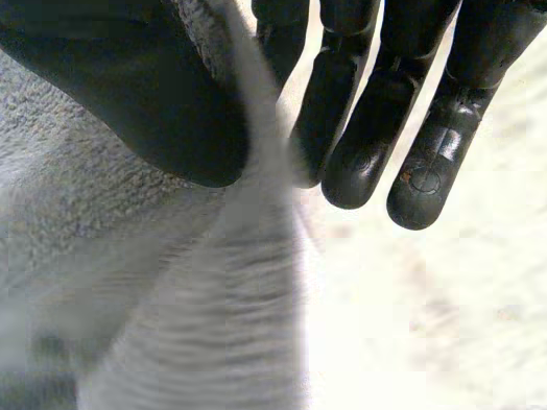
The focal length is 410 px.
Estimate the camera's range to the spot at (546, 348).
23.3in
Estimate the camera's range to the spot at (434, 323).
26.2in
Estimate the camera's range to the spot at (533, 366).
23.7in
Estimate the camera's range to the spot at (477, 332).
25.1in
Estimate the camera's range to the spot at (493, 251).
24.6in
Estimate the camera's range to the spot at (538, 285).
23.4in
